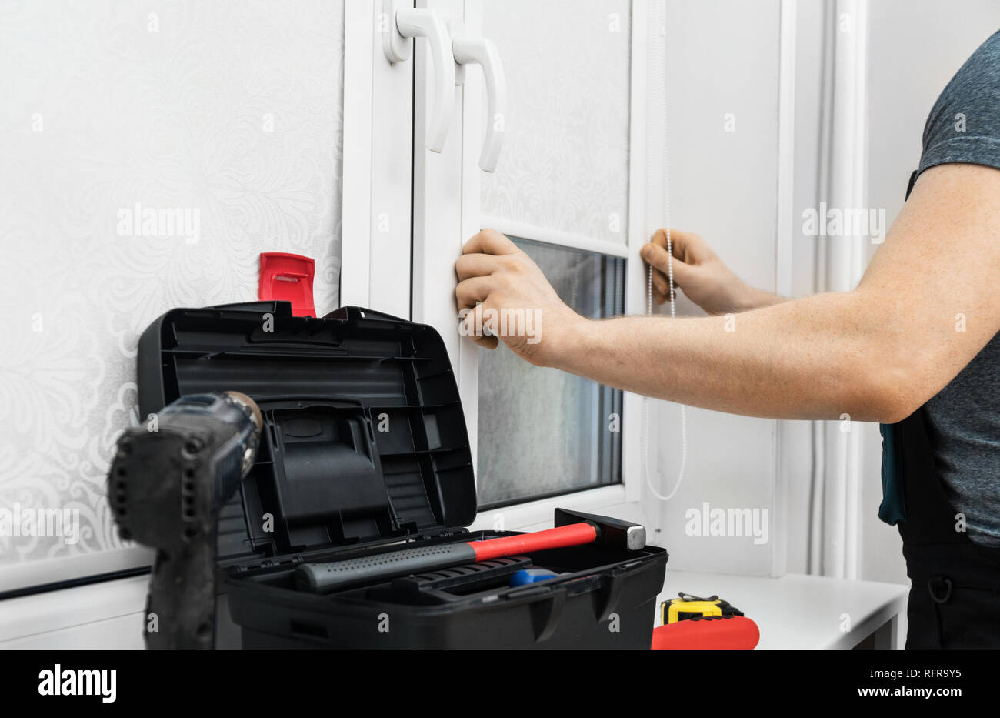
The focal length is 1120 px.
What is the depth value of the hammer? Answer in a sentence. The depth is 92.4 cm.
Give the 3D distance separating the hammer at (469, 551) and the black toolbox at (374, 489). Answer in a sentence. It comes to 11.3 cm.
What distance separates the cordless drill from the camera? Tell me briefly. 67.8 cm.
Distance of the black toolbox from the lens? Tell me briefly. Looks like 98.4 cm.
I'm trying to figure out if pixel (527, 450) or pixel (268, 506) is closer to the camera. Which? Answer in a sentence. Pixel (268, 506) is the nearer one.
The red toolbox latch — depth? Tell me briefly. Roughly 101.5 cm.
